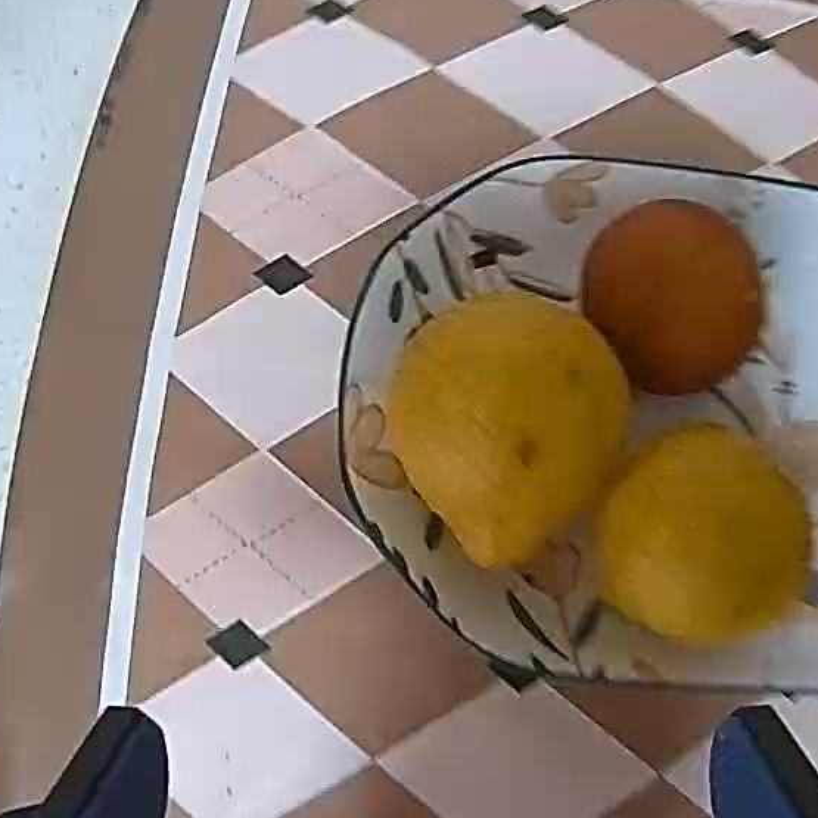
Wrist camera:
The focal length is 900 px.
[request] what depth is the lemon at (504,401) at
[reply] Looks like 20.4 cm.
[request] For this image, determine the depth of the brown fruit at (668,274).
[reply] 22.3 cm, roughly.
[request] width of the lemon at (504,401)?
[reply] Probably around 5.8 cm.
[request] Based on this photo, what's the distance between the patterned plate at (513,229) and the lemon at (504,401)?
[reply] Roughly 9.0 cm.
